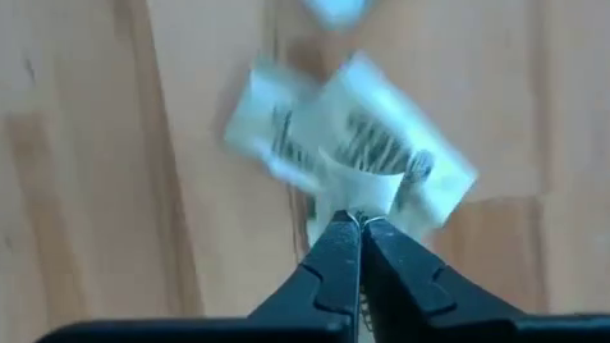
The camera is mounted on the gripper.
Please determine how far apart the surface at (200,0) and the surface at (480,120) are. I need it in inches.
4.1 in.
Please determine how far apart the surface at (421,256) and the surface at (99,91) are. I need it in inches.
4.9 in.
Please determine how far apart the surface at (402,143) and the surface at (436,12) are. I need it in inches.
1.8 in.
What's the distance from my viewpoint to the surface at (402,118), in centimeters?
14.0 cm.
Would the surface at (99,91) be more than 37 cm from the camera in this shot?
No.
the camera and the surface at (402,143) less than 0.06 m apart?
No.
